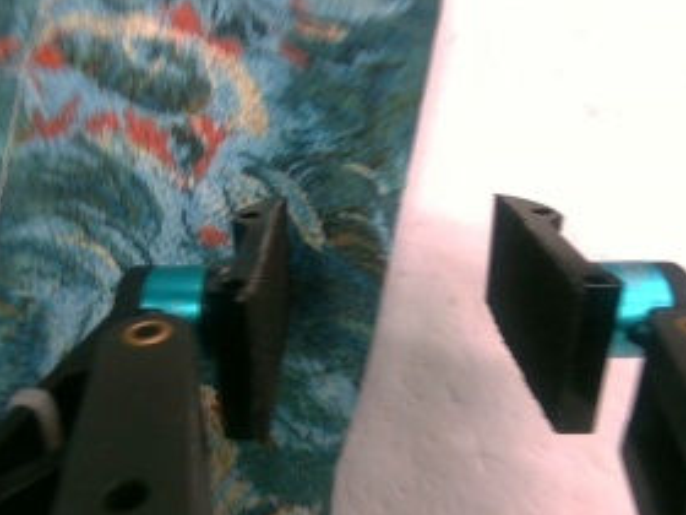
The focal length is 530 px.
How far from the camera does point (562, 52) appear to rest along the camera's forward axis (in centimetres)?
16.3

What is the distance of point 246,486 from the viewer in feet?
0.285

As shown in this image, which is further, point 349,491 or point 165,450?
point 349,491

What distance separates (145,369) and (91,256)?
0.183 feet

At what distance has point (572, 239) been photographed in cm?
13.4

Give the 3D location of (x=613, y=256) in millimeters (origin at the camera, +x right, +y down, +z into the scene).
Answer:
(68, 0, 134)

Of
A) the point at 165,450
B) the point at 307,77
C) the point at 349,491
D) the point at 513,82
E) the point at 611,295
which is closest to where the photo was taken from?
the point at 165,450

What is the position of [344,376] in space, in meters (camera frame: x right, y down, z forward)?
(0.000, 0.021, 0.096)

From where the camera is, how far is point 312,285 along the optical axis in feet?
0.338

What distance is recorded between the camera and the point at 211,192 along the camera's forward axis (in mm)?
119

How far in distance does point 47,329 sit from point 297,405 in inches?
1.99

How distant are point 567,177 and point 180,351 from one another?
0.377 ft

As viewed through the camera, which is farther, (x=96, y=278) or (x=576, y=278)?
(x=96, y=278)

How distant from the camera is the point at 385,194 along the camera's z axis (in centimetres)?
11.3

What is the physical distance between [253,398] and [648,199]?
4.83 inches

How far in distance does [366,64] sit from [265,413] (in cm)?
8.5

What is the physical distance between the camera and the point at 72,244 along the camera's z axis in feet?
0.358

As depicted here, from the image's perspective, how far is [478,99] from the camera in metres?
0.148

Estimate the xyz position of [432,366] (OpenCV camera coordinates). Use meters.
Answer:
(0.019, 0.023, 0.114)

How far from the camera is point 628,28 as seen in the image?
0.566 feet

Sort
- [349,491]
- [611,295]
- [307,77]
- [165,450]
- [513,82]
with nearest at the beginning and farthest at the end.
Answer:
[165,450]
[611,295]
[349,491]
[307,77]
[513,82]

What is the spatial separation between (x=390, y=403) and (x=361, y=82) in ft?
0.239

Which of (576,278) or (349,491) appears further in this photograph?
(349,491)
